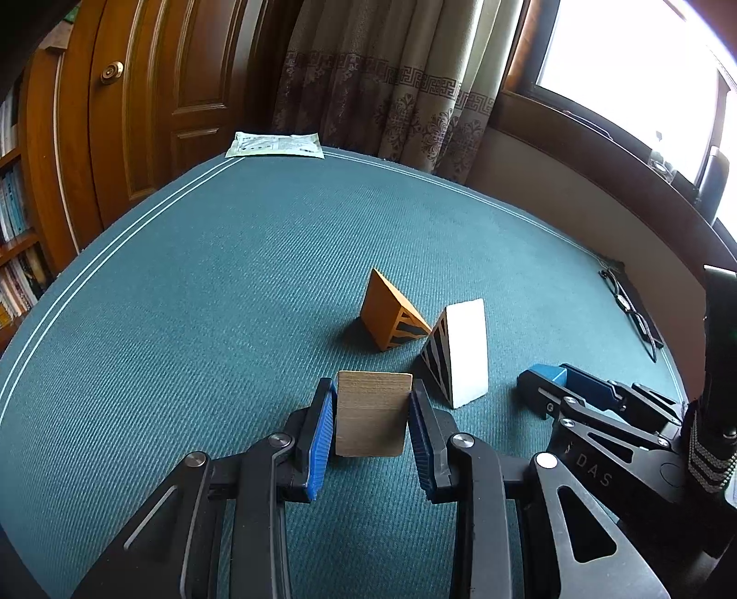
If I'm looking into the lens and want the paper packet seen at (273, 145) moved next to the white wedge seen at (463, 352), do I move it to my left or right?

Left.

Someone says the paper packet seen at (273, 145) is farther from the camera than the plain wooden block seen at (372, 419). Are they right?

Yes.

Sweeping the paper packet seen at (273, 145) farther from the orange wedge seen at (386, 311): fingers go on which side of the paper packet seen at (273, 145), right or left, in the camera view?

Right.

